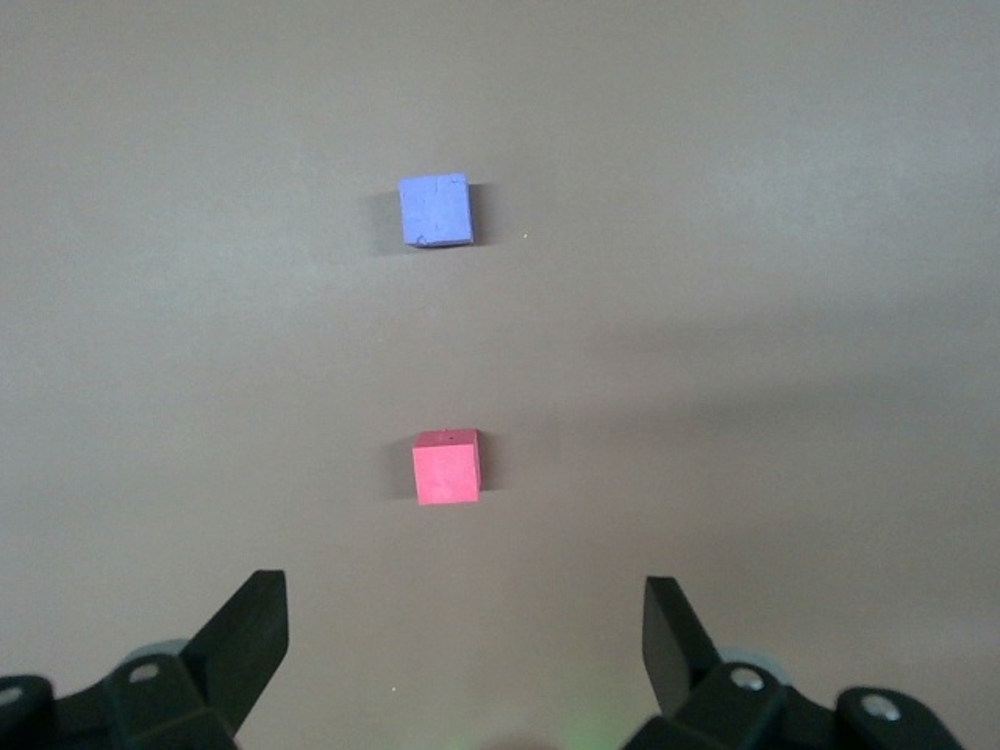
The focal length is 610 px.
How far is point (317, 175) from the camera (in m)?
0.600
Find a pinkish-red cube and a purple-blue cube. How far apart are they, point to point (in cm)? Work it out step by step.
Pinkish-red cube: pixel (446, 453), depth ~ 58.8 cm
Purple-blue cube: pixel (435, 199), depth ~ 55.0 cm
Offset across the image ~ 23.6 cm
Depth offset = 58.8 - 55.0 = 3.8 cm
Distance = sqrt(offset across the image**2 + depth offset**2) = sqrt(23.6**2 + 3.8**2) = 23.9 cm
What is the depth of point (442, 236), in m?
0.555
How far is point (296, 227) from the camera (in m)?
0.608
